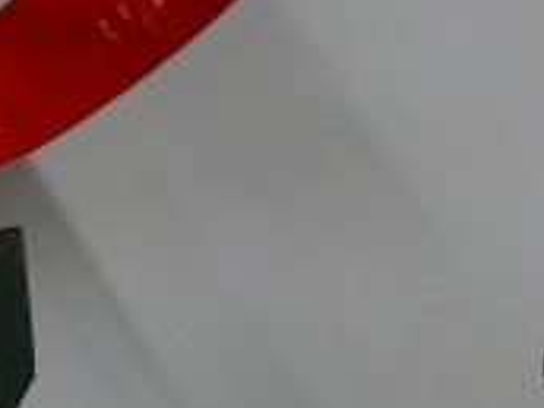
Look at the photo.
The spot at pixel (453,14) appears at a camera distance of 33 cm.
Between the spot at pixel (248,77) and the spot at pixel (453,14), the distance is 12 cm.
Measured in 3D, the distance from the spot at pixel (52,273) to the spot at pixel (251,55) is 12 cm.
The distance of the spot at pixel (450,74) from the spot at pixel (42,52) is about 20 cm.
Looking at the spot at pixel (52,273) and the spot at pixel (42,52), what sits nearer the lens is the spot at pixel (42,52).
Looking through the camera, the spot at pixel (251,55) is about 28 cm away.
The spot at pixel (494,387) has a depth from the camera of 25 cm.
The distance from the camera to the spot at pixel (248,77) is 27 cm.
